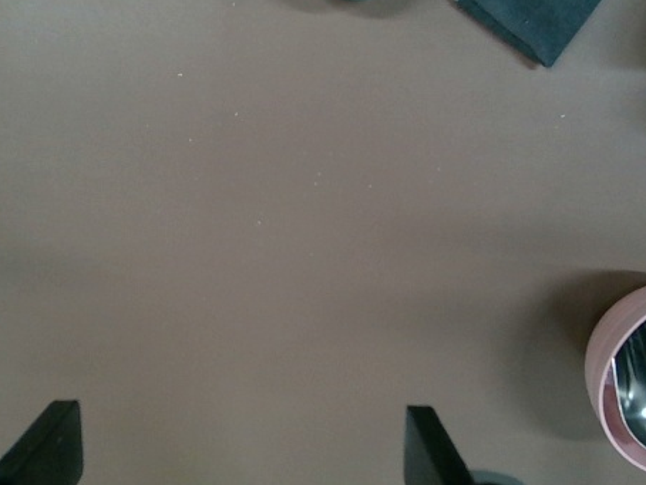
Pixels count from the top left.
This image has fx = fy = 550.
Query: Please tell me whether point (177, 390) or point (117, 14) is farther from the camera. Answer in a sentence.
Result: Between point (177, 390) and point (117, 14), the object deeper in the scene is point (177, 390).
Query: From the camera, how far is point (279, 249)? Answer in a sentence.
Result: The distance from the camera to point (279, 249) is 570 mm.
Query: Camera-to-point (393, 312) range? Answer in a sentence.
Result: Point (393, 312) sits 595 mm from the camera.
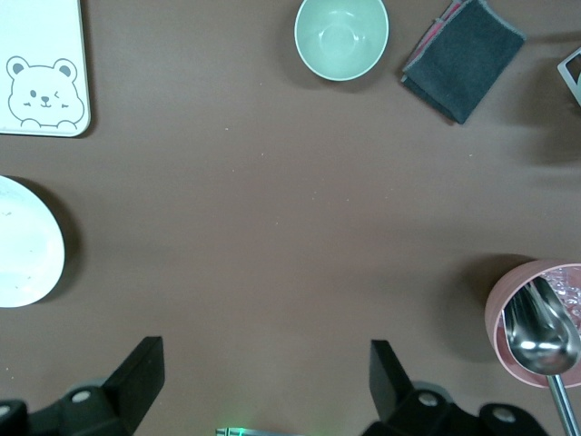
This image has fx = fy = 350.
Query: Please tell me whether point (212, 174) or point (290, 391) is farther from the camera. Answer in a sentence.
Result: Between point (212, 174) and point (290, 391), the object deeper in the scene is point (290, 391).
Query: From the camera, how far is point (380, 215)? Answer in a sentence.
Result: The distance from the camera to point (380, 215) is 557 mm.
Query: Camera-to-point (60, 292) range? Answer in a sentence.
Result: Point (60, 292) sits 607 mm from the camera.
